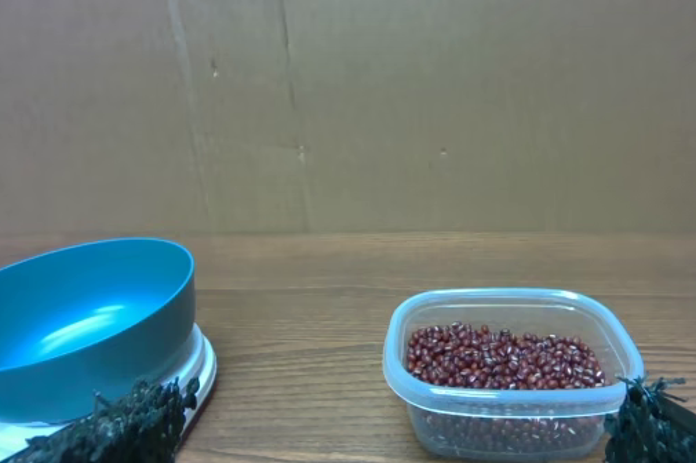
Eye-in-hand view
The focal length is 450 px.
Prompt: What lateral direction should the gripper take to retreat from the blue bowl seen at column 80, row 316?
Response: Right.

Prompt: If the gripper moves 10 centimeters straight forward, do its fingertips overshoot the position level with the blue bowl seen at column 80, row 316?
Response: No.

